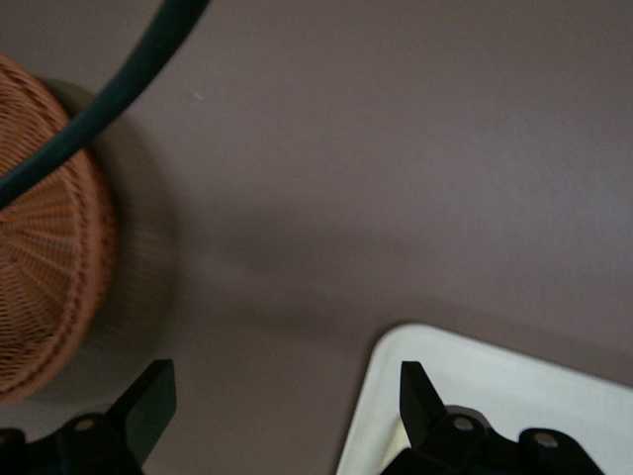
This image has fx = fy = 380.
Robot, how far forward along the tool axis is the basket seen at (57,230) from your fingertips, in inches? 7 inches
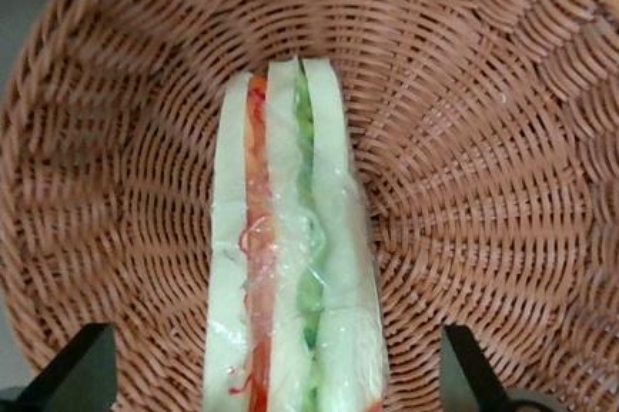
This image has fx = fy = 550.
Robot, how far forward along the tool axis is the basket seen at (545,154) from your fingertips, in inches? 3 inches
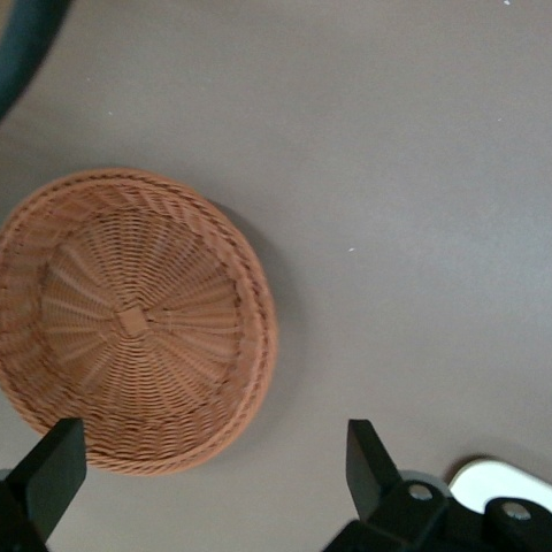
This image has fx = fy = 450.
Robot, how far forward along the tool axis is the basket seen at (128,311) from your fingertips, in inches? 11 inches
